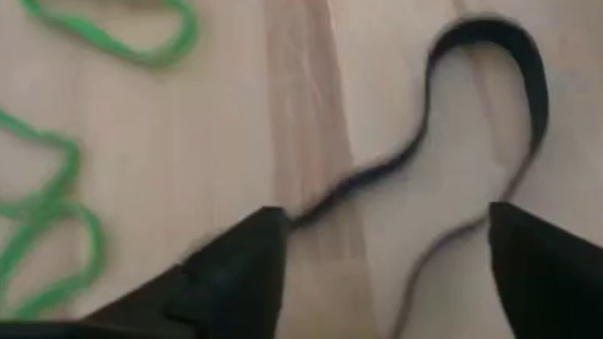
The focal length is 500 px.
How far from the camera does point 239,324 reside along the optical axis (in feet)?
0.25

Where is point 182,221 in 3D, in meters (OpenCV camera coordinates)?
(-0.038, 0.016, 0.166)

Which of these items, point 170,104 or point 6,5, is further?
point 6,5

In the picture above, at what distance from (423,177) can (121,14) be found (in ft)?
0.42

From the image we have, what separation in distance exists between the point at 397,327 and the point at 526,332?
0.06 meters

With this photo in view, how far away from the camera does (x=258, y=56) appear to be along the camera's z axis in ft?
0.57

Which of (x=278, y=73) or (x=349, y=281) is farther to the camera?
(x=278, y=73)

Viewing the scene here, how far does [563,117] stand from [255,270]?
119 millimetres

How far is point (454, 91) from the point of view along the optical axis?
0.16 m

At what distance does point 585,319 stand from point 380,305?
0.09 m

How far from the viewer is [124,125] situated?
0.584 ft

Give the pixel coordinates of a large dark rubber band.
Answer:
(460, 150)

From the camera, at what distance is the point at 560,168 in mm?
148

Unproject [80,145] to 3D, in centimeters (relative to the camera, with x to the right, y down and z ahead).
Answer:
(-7.6, -0.9, 17.9)

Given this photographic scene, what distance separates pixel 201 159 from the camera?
0.17 metres

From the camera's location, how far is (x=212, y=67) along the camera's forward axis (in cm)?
17.8

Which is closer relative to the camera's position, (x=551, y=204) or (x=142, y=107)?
(x=551, y=204)

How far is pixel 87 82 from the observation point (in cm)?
18.5
